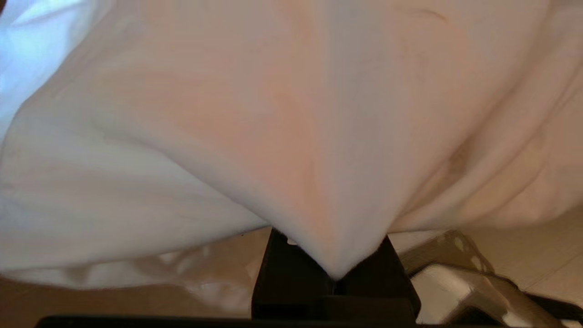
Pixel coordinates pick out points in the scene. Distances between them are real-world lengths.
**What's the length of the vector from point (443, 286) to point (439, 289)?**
0.009 m

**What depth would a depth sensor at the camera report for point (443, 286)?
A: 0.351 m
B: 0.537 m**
B

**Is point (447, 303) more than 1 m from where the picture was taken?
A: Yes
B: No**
B

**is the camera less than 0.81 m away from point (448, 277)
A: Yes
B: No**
A

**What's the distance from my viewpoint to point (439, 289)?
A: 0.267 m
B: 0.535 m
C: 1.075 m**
B

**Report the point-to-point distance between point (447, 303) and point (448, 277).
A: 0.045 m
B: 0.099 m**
A

